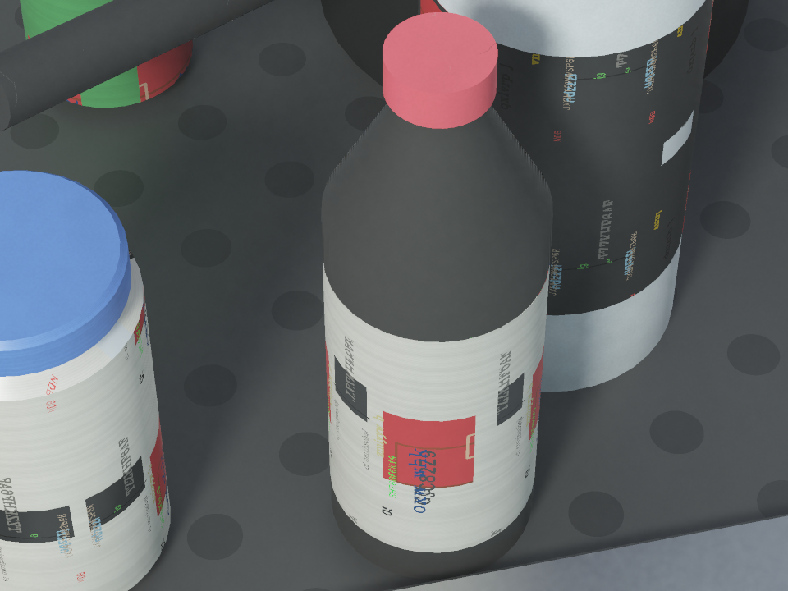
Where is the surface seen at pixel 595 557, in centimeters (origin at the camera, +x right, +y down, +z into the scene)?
(6.2, 8.1, 76.7)

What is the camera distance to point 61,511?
2.361ft

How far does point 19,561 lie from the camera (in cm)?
73.8

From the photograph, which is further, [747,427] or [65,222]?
[747,427]

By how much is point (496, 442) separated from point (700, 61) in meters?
0.129

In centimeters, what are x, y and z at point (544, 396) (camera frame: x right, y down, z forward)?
(5.0, 3.3, 82.2)

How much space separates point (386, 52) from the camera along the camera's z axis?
645 millimetres

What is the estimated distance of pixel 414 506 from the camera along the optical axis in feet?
2.449

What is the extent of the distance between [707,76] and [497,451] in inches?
9.40

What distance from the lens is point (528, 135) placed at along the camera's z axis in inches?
28.79

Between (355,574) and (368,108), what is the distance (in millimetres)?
203

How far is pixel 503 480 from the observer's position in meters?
0.749

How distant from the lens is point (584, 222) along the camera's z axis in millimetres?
759

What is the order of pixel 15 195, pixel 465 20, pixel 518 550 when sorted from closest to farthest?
pixel 465 20
pixel 15 195
pixel 518 550

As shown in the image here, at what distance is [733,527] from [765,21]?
9.50 inches

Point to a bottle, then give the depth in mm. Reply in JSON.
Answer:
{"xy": [435, 312], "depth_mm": 676}

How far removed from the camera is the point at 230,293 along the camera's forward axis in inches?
33.50

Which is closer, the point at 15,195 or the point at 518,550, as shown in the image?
the point at 15,195
